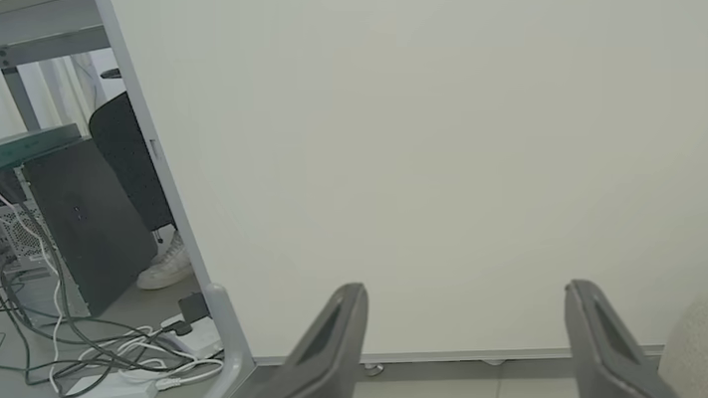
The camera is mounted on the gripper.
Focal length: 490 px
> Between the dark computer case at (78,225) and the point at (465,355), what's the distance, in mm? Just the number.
1112
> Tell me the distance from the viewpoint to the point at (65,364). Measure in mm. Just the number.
1219
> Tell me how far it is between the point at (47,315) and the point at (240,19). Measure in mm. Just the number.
1021
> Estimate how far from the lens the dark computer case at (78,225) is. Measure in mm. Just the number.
1446
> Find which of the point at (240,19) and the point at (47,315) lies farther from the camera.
point at (47,315)
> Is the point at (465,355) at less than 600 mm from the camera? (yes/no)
no
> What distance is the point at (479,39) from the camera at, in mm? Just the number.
628
